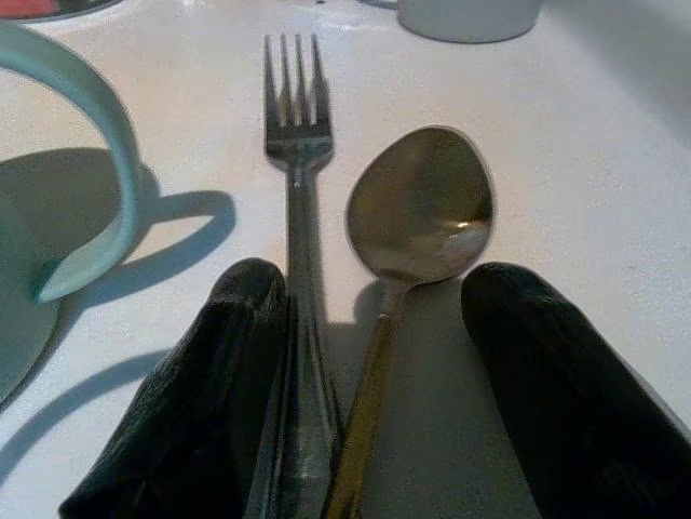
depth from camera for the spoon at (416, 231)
about 123 millimetres
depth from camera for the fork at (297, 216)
about 134 millimetres
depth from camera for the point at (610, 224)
about 135 millimetres
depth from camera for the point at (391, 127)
about 174 millimetres
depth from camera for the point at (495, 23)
about 215 millimetres
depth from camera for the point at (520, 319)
about 76 millimetres
